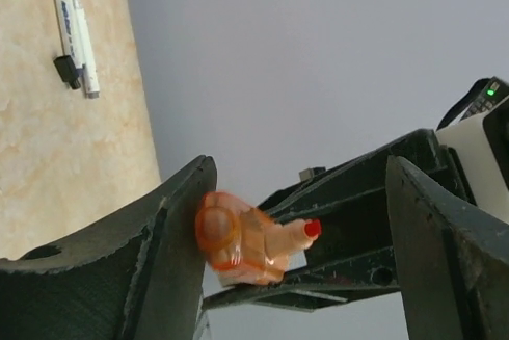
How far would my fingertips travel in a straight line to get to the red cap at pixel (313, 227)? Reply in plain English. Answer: Measured from the fingertips, the red cap at pixel (313, 227) is 3.0 cm away.
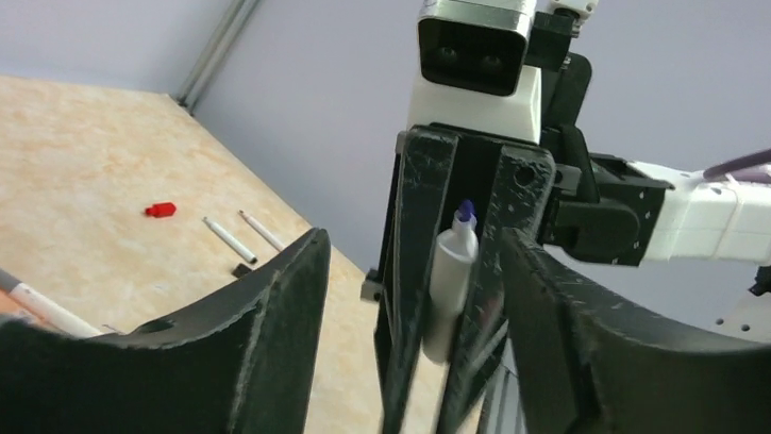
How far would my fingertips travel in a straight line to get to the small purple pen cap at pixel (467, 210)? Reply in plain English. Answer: Measured from the fingertips, the small purple pen cap at pixel (467, 210) is 2.8 cm away.
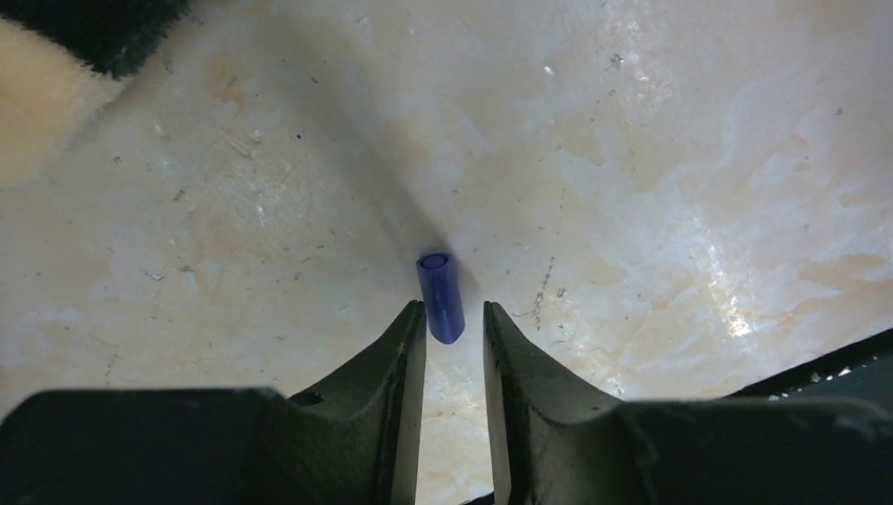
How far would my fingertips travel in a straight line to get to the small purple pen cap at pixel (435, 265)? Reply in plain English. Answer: Measured from the fingertips, the small purple pen cap at pixel (435, 265) is 1.6 cm away.
